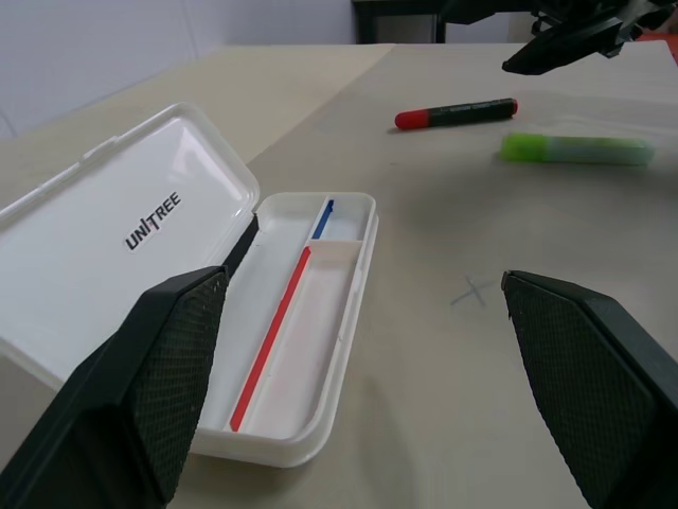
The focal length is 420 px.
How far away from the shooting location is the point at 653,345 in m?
0.064

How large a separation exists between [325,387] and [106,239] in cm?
12.0

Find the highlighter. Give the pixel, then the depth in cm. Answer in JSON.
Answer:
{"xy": [577, 148], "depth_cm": 34.1}

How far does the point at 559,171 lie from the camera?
341 mm

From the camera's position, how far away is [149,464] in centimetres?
6.2

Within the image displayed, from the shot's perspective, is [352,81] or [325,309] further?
[352,81]

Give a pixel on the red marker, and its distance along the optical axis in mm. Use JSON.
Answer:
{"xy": [456, 111], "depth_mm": 430}

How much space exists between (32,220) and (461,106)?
0.392 m

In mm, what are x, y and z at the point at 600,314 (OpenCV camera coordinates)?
(44, 10, 70)

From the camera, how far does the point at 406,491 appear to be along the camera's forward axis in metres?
0.155

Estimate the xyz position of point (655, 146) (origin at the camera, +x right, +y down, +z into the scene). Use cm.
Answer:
(27.7, -9.6, 35.9)

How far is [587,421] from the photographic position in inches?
2.72

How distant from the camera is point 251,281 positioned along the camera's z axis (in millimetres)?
257

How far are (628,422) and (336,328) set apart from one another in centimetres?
16.5

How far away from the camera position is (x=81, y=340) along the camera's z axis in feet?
0.546

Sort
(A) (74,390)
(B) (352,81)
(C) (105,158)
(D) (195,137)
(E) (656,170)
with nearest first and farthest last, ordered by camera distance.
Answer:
(A) (74,390) < (C) (105,158) < (D) (195,137) < (E) (656,170) < (B) (352,81)

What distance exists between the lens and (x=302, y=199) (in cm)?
30.5

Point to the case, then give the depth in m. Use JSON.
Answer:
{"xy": [355, 227], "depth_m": 0.288}

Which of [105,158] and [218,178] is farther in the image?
[218,178]

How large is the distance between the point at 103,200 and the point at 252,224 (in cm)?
9.6
